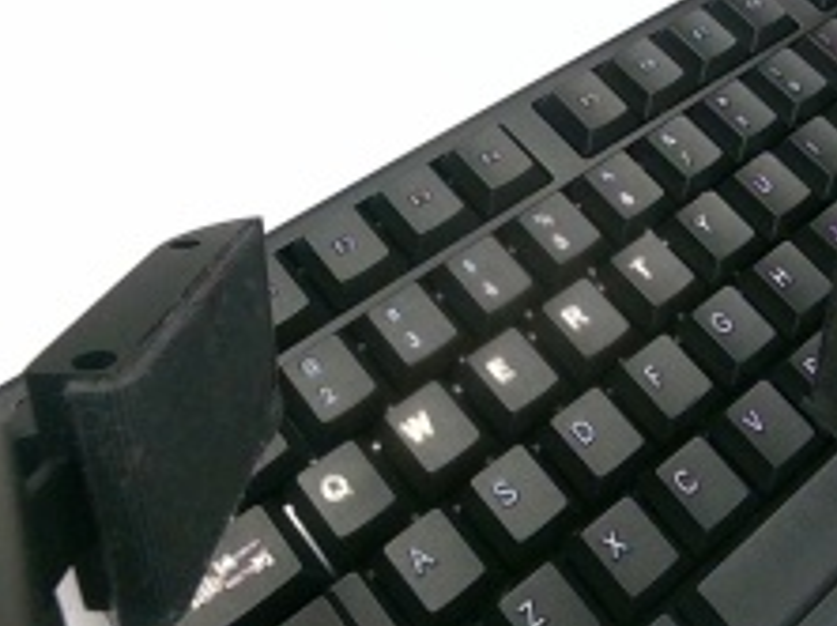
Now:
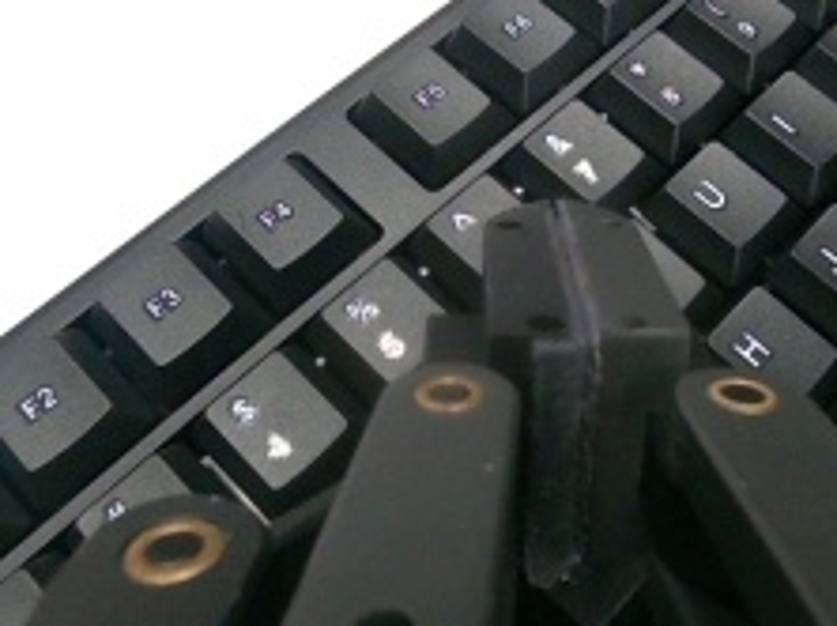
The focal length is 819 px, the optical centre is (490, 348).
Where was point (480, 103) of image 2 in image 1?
[621, 108]
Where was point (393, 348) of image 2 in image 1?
[560, 243]
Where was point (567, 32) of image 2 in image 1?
[679, 72]
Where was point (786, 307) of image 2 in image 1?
[804, 254]
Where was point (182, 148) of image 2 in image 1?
[404, 117]
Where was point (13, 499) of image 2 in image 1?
[322, 300]
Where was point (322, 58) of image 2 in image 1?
[500, 71]
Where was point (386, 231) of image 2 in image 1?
[555, 178]
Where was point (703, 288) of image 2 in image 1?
[753, 236]
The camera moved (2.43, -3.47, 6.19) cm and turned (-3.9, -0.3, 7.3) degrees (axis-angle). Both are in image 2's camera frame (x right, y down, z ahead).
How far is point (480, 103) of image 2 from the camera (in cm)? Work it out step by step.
Match in image 1: (621, 108)
Lens distortion: small
Corrected for the turn = (621, 108) rotated by (3.9, 0.3, -7.3) degrees = (593, 31)
Parallax in x = 593 - 480 = 113 px
Pixels from centre = 593 - 490 = 103 px
Depth = (focal length * move right - pixels from centre * move ahead) / parallax = (819 * 2.43 - 103 * 6.19) / 113 = (1990.17 - 637.57) / 113 = 1352.6 / 113 = 12.0 cm
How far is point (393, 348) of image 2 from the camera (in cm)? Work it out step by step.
Match in image 1: (560, 243)
Lens distortion: small
Corrected for the turn = (560, 243) rotated by (3.9, 0.3, -7.3) degrees = (547, 177)
Parallax in y = 177 - 348 = -171 px
Pixels from centre = 177 - 348 = -171 px
Depth = (focal length * move down - pixels from centre * move ahead) / parallax = (819 * (-3.47) - (-171) * 6.19) / (-171) = (-2841.93 - (-1058.49)) / (-171) = -1783.44 / (-171) = 10.4 cm
